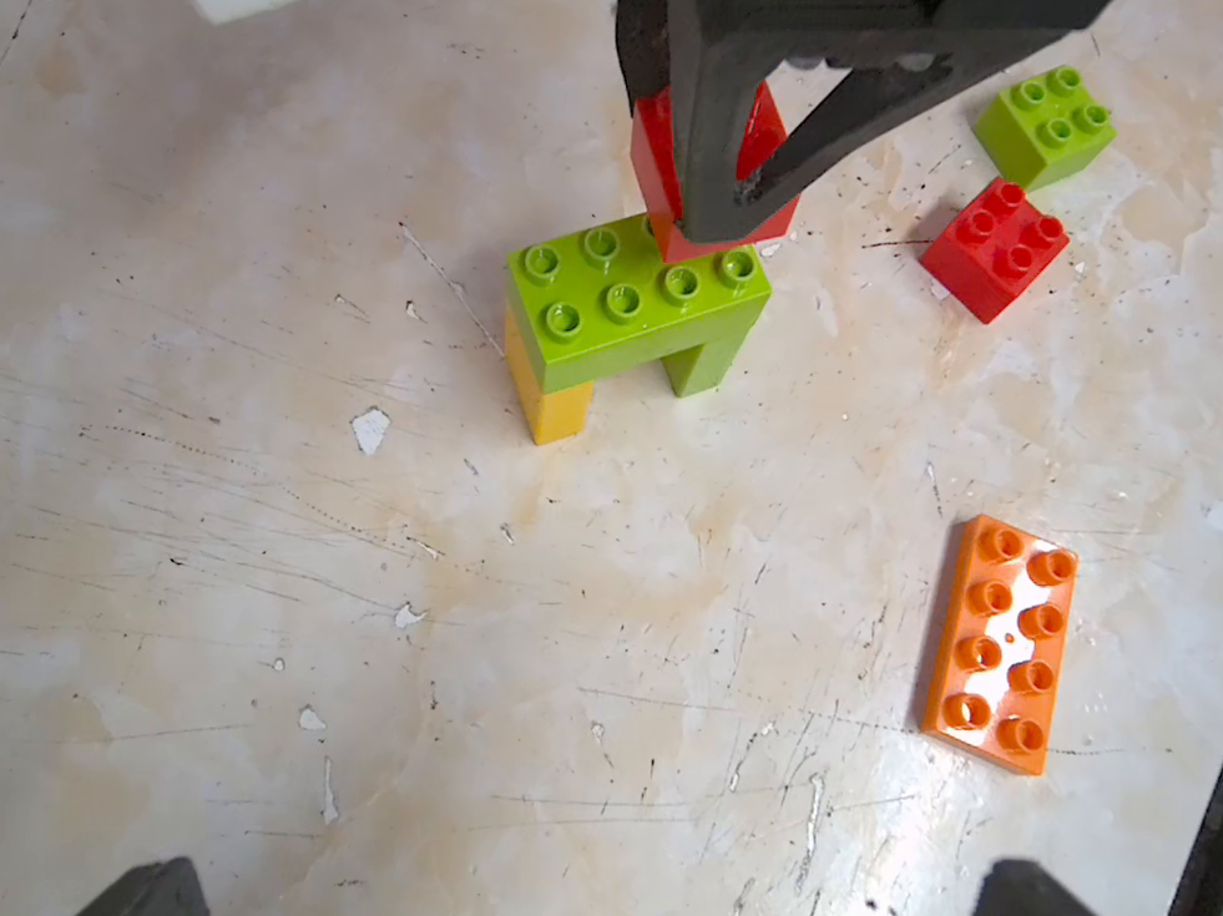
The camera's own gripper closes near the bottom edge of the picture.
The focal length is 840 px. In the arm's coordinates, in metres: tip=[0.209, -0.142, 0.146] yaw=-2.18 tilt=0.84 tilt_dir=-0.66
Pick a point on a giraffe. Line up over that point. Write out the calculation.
Giraffe: at (628, 312)
Spot straight below the gripper: (547, 839)
Offset right in the picture: about 0.019 m
Offset up in the picture: about 0.117 m
Picture right, in the arm's axes = (cos(yaw), sin(yaw)) = (cos(-2.18), sin(-2.18)) = (-0.572, -0.820)
Picture up, in the arm's axes = (-sin(yaw), cos(yaw)) = (0.820, -0.572)
Move = offset right * picture right + offset up * picture up = 0.019 * (-0.572, -0.820) + 0.117 * (0.820, -0.572) = (0.085, -0.083) m
Goal = tip + move = (0.209, -0.142) + (0.085, -0.083) = (0.294, -0.225) m
Length of the move = sqrt(0.085^2 + (-0.083)^2) = 0.119 m
Lined up before moving (within 0.02 m)? 0.119 >= 0.02, so no
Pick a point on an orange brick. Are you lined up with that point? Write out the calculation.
Orange brick: at (1001, 659)
Spot straight below the gripper: (547, 839)
Offset right in the picture: about 0.128 m
Offset up in the picture: about 0.043 m
Picture right, in the arm's axes = (cos(yaw), sin(yaw)) = (cos(-2.18), sin(-2.18)) = (-0.572, -0.820)
Picture up, in the arm's axes = (-sin(yaw), cos(yaw)) = (0.820, -0.572)
Move = offset right * picture right + offset up * picture up = 0.128 * (-0.572, -0.820) + 0.043 * (0.820, -0.572) = (-0.038, -0.130) m
Goal = tip + move = (0.209, -0.142) + (-0.038, -0.130) = (0.171, -0.272) m
Length of the move = sqrt((-0.038)^2 + (-0.130)^2) = 0.135 m
Lined up (within 0.02 m)? 0.135 >= 0.02, so no
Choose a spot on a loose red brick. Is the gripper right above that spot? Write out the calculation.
Loose red brick: at (997, 246)
Spot straight below the gripper: (547, 839)
Offset right in the picture: about 0.147 m
Offset up in the picture: about 0.167 m
Picture right, in the arm's axes = (cos(yaw), sin(yaw)) = (cos(-2.18), sin(-2.18)) = (-0.572, -0.820)
Picture up, in the arm's axes = (-sin(yaw), cos(yaw)) = (0.820, -0.572)
Move = offset right * picture right + offset up * picture up = 0.147 * (-0.572, -0.820) + 0.167 * (0.820, -0.572) = (0.053, -0.216) m
Goal = tip + move = (0.209, -0.142) + (0.053, -0.216) = (0.262, -0.358) m
Length of the move = sqrt(0.053^2 + (-0.216)^2) = 0.222 m
Lined up (within 0.02 m)? 0.222 >= 0.02, so no
